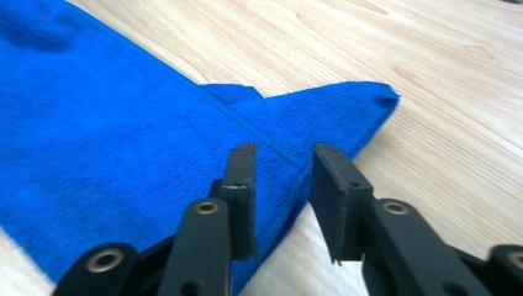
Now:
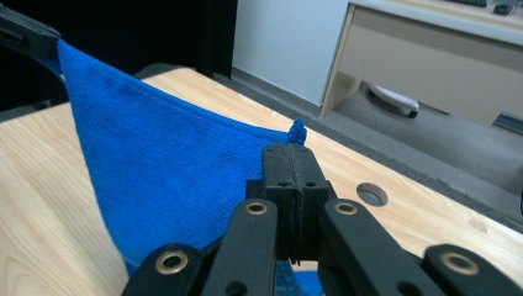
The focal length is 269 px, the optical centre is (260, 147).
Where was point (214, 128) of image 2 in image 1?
moved
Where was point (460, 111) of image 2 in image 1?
out of view
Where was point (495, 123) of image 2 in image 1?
out of view
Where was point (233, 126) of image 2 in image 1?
moved
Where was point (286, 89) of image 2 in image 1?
out of view
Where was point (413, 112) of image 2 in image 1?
out of view
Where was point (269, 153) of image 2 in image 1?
on the gripper
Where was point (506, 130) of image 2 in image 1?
out of view
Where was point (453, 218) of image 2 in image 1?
out of view
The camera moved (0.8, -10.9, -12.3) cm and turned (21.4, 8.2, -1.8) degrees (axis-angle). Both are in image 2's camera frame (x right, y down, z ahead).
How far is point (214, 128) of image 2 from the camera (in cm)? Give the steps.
Match in image 1: it moved, so can't triangulate
Depth by eye: about 17.0 cm
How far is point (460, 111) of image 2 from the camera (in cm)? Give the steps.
Match in image 1: out of view, so can't triangulate
Depth by eye: about 123.2 cm
